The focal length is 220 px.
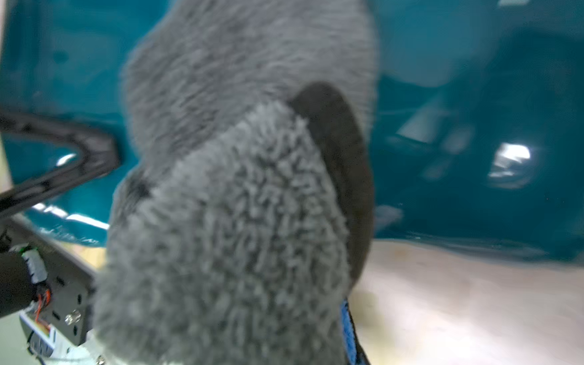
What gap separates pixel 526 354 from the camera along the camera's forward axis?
120 mm

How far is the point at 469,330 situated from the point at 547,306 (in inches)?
1.54

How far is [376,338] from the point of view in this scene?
0.146 meters

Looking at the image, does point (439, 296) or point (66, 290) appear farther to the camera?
point (66, 290)

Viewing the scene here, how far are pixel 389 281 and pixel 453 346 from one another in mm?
48

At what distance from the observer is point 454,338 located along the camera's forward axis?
132 millimetres

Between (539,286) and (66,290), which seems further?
(66,290)

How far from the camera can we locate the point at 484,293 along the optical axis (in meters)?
0.126

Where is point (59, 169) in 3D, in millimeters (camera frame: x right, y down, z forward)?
(-111, -6, 108)

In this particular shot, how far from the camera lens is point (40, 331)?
251mm

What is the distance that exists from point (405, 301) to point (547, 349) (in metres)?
0.069

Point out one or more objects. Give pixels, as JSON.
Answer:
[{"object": "glossy teal-green rubber boot", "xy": [464, 105]}]

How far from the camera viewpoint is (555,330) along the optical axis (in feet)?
0.380

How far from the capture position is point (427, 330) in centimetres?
13.6

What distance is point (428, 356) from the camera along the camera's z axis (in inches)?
5.39

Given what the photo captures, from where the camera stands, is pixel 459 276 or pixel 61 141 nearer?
pixel 61 141

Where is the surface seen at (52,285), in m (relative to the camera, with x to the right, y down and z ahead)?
(-0.262, 0.106, 0.250)

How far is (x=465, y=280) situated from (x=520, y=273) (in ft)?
0.084
